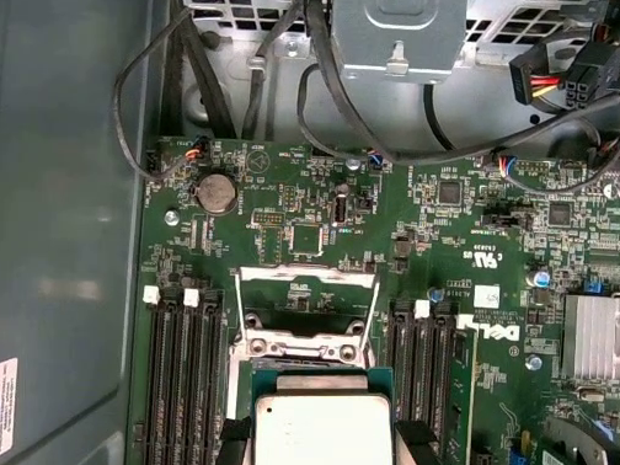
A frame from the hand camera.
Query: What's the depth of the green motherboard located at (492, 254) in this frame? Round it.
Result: About 10 inches from the camera.
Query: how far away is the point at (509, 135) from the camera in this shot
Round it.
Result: 10 inches or so.
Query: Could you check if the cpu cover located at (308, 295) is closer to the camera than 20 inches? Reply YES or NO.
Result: YES
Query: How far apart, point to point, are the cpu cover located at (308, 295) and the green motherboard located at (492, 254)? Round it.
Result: Around 4 inches, point to point.
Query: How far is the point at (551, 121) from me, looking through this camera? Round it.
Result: Around 10 inches.
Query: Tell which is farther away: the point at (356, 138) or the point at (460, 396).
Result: The point at (356, 138) is further away.
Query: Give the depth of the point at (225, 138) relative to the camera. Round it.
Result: 10 inches from the camera.
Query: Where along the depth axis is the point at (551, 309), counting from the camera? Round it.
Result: I'd estimate 10 inches.
